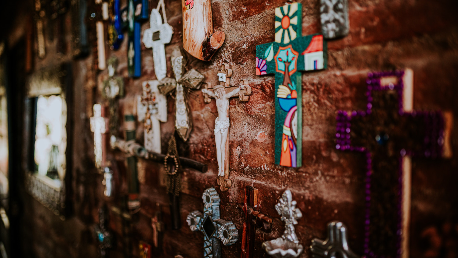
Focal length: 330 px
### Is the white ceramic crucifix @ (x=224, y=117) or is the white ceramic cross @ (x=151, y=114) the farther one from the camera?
white ceramic cross

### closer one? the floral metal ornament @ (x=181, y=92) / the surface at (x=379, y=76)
surface at (x=379, y=76)

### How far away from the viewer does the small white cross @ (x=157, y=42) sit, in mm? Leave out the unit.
759

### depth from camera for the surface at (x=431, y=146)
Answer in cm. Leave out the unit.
41.3

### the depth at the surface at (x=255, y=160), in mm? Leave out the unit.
603

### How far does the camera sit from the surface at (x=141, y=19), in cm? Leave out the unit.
81.6

